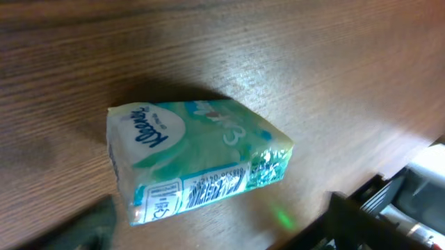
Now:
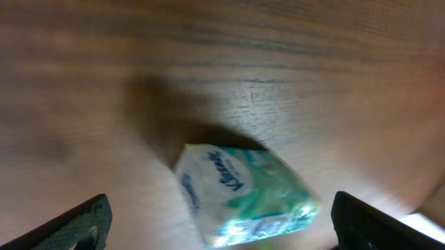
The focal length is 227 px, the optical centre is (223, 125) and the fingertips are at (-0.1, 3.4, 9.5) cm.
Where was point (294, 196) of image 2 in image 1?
[248, 141]
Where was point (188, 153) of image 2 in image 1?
[109, 118]
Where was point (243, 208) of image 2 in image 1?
[160, 165]
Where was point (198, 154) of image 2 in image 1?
[119, 115]
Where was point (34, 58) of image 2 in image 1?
out of view
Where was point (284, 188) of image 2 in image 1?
[232, 133]
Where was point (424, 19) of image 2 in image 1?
out of view
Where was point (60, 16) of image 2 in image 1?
out of view
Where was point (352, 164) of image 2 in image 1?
[347, 100]
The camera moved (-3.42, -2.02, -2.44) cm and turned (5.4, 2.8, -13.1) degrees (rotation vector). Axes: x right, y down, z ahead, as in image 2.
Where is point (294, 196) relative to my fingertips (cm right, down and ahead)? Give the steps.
Match in image 1: (248, 141)
Lens distortion: small
Without the rotation = (248, 141) rotated by (-5.4, -2.8, 13.1) degrees = (230, 166)
Parallax in x = 230 - 294 = -64 px
Pixels from centre = 230 - 223 = 7 px
Depth = (focal length * move right - pixels from centre * move ahead) / parallax = (227 * (-3.42) - 7 * (-2.44)) / (-64) = (-776.34 - (-17.08)) / (-64) = -759.26 / (-64) = 11.9 cm
Right of the camera = (x - centre x) * depth / focal length = (294 - 223) * 11.9 / 227 = 3.7 cm
Down from the camera = (y - centre y) * depth / focal length = (196 - 125) * 11.9 / 227 = 3.7 cm
Offset = (right, down, depth) - fingertips = (3.7, 3.7, 11.9) - (-0.1, 3.4, 9.5) = (3.8, 0.3, 2.4) cm
Is that point where the fingertips would close? no
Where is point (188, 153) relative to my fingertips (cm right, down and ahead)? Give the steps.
Match in image 1: (109, 118)
Lens distortion: small
Without the rotation = (109, 118) rotated by (-5.4, -2.8, 13.1) degrees = (98, 112)
Parallax in x = 98 - 188 = -90 px
Pixels from centre = 98 - 223 = -125 px
Depth = (focal length * move right - pixels from centre * move ahead) / parallax = (227 * (-3.42) - (-125) * (-2.44)) / (-90) = (-776.34 - 305) / (-90) = -1081.34 / (-90) = 12.0 cm
Right of the camera = (x - centre x) * depth / focal length = (188 - 223) * 12.0 / 227 = -1.9 cm
Down from the camera = (y - centre y) * depth / focal length = (153 - 125) * 12.0 / 227 = 1.5 cm
Offset = (right, down, depth) - fingertips = (-1.9, 1.5, 12.0) - (-0.1, 3.4, 9.5) = (-1.8, -1.9, 2.5) cm
Is that point where the fingertips would close? no
